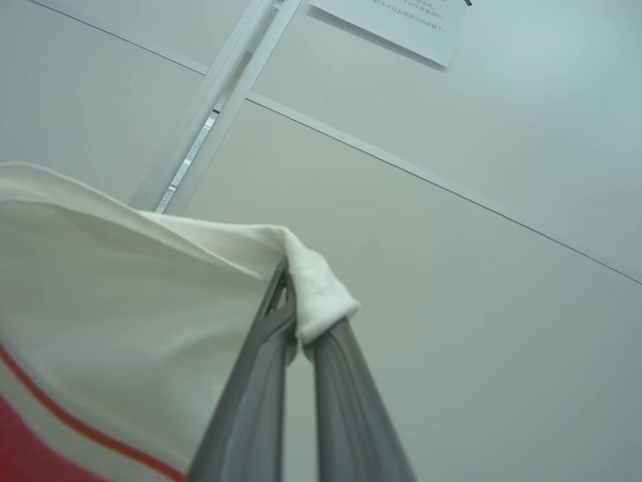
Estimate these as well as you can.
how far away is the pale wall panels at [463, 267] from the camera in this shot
65.3 cm
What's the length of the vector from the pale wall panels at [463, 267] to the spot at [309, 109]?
42.1 cm
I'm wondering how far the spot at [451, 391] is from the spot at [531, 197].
40.9 cm
